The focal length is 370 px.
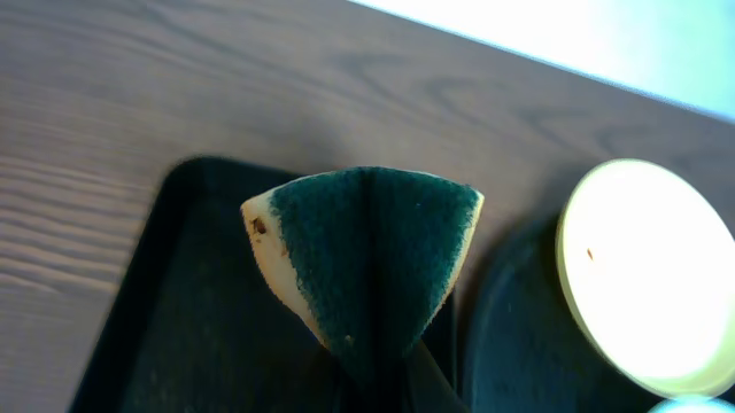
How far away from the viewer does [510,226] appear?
1.069 feet

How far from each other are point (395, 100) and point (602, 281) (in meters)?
0.240

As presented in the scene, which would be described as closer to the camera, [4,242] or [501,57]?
[4,242]

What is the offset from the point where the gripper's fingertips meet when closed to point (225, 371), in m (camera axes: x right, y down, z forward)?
(-0.085, 0.063, 0.124)

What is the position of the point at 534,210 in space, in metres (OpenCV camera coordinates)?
(0.150, 0.003, 0.342)

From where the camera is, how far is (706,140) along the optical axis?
47.5 cm

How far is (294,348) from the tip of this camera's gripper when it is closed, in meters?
0.157

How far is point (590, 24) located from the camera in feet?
1.324

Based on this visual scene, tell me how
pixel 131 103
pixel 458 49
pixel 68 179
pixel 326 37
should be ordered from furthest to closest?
pixel 458 49, pixel 326 37, pixel 131 103, pixel 68 179

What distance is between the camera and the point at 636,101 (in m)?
0.472

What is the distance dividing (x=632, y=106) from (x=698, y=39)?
0.088 m

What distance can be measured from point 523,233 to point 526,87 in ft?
0.655

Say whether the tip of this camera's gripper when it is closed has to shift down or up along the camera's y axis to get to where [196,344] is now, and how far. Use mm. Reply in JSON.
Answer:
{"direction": "down", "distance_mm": 49}

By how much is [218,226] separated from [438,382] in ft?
0.744

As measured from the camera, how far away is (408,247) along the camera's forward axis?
3.16 inches

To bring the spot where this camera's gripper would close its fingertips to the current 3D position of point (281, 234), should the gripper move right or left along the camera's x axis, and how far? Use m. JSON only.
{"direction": "left", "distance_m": 0.018}

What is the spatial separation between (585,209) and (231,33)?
0.354m

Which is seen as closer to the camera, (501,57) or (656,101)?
(501,57)

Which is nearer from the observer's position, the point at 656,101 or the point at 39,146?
the point at 39,146

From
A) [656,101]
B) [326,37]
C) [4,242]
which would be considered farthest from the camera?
[656,101]

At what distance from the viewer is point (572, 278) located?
11.47 inches

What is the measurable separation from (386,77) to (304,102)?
92 millimetres

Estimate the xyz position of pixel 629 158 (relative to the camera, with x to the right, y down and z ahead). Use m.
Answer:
(0.291, -0.054, 0.415)

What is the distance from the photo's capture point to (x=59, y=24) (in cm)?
29.7

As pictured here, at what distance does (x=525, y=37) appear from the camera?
426 mm

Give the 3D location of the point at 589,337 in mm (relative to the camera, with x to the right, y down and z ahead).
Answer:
(164, 98, 277)

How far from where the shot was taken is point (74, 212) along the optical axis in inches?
9.33
